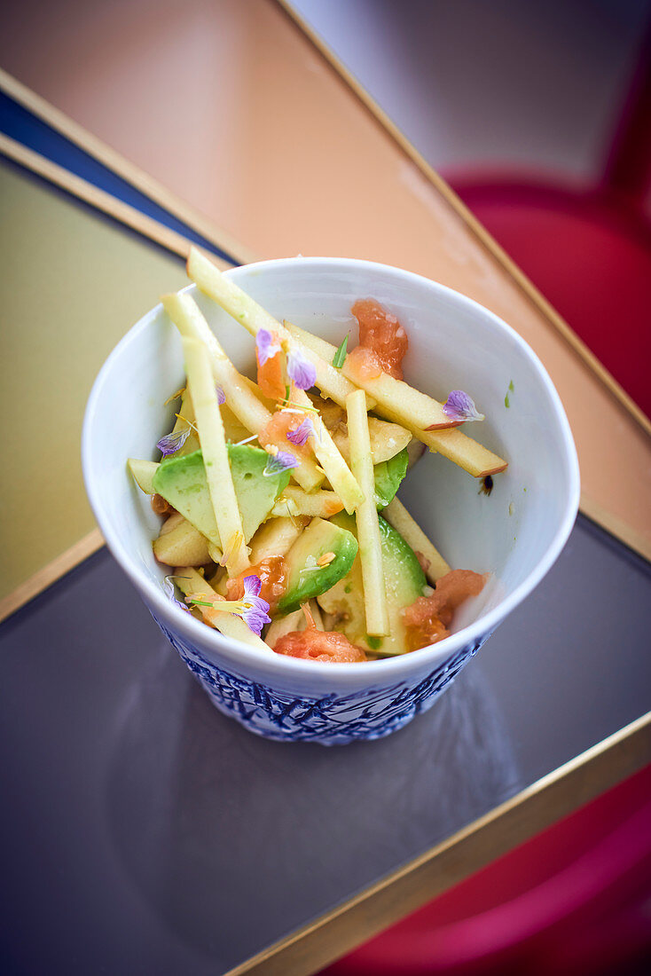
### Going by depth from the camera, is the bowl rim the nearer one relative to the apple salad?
yes

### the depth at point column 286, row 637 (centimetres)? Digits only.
24.0

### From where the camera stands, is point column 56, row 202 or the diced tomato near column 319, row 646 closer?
diced tomato near column 319, row 646

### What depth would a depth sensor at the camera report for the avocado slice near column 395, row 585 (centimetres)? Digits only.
25.3

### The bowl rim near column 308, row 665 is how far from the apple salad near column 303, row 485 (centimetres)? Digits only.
5.4

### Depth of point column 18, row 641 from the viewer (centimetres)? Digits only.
30.0

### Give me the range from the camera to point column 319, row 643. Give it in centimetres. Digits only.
23.7

